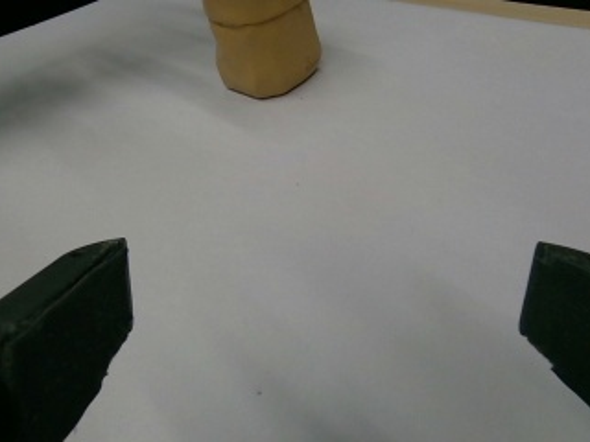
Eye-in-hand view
Given the spot at pixel x=454, y=290 and the cup near x=264, y=45, the farther one from the lens is the cup near x=264, y=45.
Looking through the camera, the spot at pixel x=227, y=129 is about 289 mm away.
For the spot at pixel x=270, y=65 versus the spot at pixel x=550, y=118, closer to the camera is the spot at pixel x=550, y=118.
In the real scene, the spot at pixel x=290, y=85 and the cup near x=264, y=45 are separated by 39 mm, point to point.
